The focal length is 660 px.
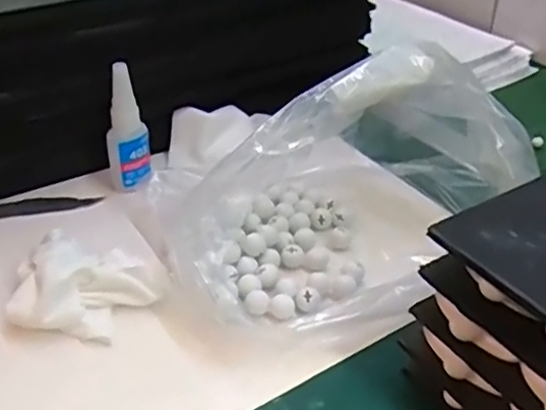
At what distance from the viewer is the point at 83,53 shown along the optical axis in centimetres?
48.5

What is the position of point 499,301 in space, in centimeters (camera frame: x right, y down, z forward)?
(11.3, 4.8, 32.7)

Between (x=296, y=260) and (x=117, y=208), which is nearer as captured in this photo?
(x=296, y=260)

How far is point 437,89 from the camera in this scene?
1.519ft

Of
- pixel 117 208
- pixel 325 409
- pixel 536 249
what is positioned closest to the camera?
pixel 536 249

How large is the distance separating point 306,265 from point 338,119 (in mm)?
107

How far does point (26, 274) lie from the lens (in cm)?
42.5

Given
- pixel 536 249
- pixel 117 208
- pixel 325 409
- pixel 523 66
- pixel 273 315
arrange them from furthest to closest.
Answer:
pixel 523 66, pixel 117 208, pixel 273 315, pixel 325 409, pixel 536 249

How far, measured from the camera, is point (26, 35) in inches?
17.89

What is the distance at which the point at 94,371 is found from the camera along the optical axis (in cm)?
40.3

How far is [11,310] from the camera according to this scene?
40.5 cm

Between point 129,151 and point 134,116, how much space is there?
0.092 ft

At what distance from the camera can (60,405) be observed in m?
0.396

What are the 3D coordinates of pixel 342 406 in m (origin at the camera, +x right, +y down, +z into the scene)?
(0.040, 0.117, 0.383)

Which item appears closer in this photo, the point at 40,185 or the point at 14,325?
the point at 14,325

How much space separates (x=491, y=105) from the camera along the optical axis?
17.76 inches

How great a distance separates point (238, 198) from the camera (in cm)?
51.8

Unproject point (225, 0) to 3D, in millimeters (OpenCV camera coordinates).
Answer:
(-40, -172, 554)

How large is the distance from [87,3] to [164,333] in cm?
24.3

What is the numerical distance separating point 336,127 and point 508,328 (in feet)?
0.608

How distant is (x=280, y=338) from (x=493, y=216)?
14.3 centimetres

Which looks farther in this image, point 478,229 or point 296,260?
point 296,260

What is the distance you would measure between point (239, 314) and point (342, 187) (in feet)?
0.574
